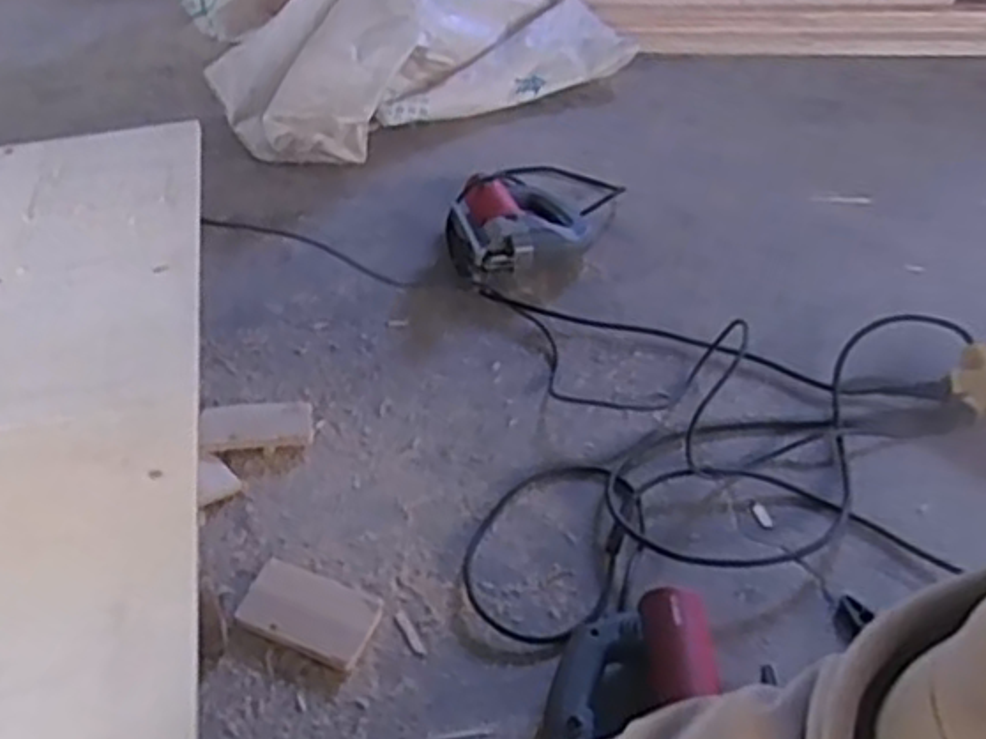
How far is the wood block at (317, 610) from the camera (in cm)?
105.8
